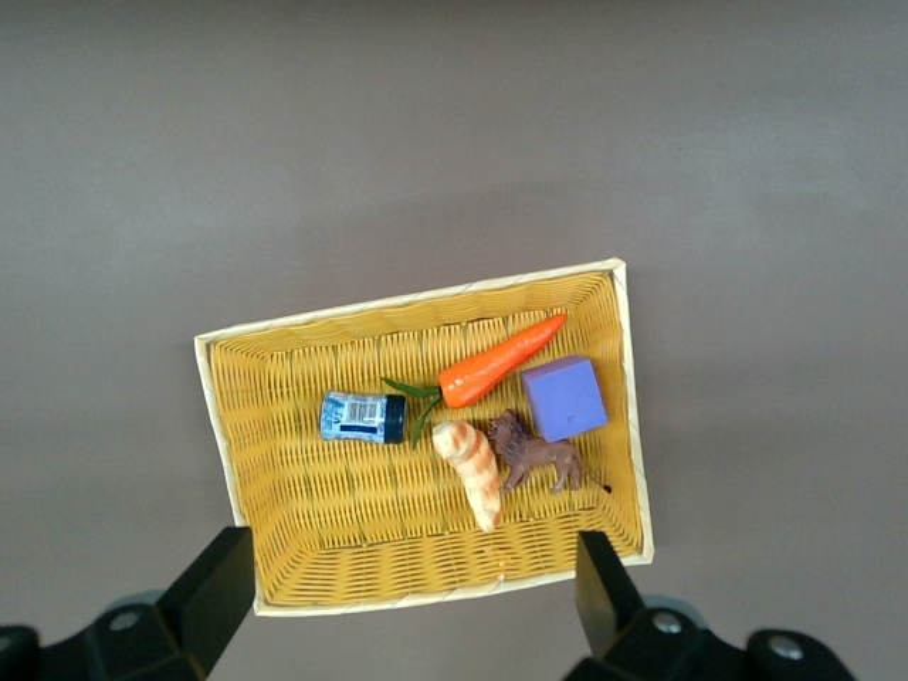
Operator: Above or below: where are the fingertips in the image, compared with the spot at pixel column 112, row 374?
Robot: Below.
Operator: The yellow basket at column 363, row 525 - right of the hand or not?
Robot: No.
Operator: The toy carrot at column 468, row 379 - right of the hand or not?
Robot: Yes.
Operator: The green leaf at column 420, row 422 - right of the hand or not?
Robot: No.
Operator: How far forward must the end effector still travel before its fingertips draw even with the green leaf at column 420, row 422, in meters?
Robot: 0.372 m.
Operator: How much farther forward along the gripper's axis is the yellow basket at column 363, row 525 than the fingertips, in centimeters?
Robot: 38.9 cm.
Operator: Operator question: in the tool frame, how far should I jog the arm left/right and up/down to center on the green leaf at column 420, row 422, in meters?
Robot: Left 0.022 m and down 0.061 m.
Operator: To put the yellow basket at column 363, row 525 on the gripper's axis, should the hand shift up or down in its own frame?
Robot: Down.
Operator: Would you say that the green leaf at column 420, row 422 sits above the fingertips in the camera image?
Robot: Yes.
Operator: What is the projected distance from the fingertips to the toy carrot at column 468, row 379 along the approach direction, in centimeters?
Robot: 35.6 cm.
